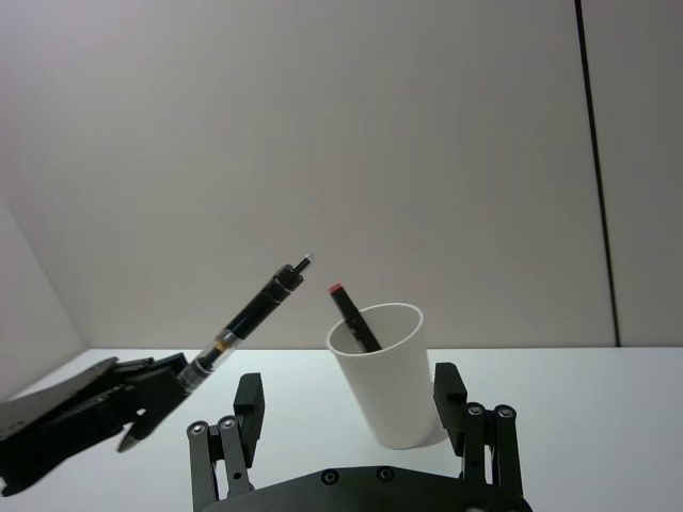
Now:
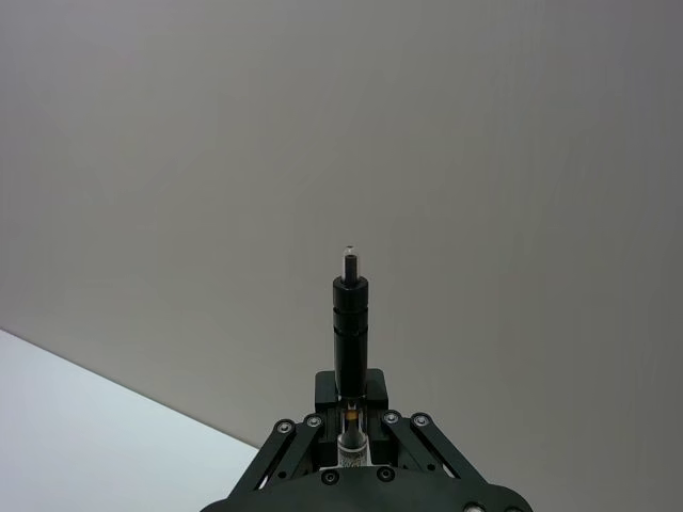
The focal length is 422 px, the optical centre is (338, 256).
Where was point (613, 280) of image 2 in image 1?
[481, 141]
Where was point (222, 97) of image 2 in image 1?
[222, 116]
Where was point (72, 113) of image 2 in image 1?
[120, 164]
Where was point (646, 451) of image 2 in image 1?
[536, 235]
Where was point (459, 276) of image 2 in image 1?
[401, 174]
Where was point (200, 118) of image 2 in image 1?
[211, 136]
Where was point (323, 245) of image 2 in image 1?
[316, 188]
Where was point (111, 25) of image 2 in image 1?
[133, 95]
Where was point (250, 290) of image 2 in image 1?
[279, 239]
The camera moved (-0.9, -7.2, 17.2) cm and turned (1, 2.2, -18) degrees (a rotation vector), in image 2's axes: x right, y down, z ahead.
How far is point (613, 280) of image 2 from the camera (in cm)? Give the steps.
In image 1: (481, 141)
Lens distortion: small
Corrected for the turn = (481, 141) rotated by (-1, -2.2, 18) degrees = (490, 197)
Parallax in x = 490 - 613 = -123 px
Pixels from centre = 490 - 338 = 152 px
Depth = (focal length * move right - pixels from centre * move ahead) / parallax = (422 * (-0.9) - 152 * 17.2) / (-123) = (-379.8 - 2614.4) / (-123) = -2994.2 / (-123) = 24.3 cm
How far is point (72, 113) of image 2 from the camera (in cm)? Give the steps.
In image 1: (120, 164)
Lens distortion: small
Corrected for the turn = (120, 164) rotated by (-1, -2.2, 18) degrees = (139, 104)
Parallax in x = 139 - 72 = 67 px
Pixels from centre = 139 - 338 = -199 px
Depth = (focal length * move right - pixels from centre * move ahead) / parallax = (422 * (-0.9) - (-199) * 17.2) / 67 = (-379.8 - (-3422.8)) / 67 = 3043 / 67 = 45.4 cm
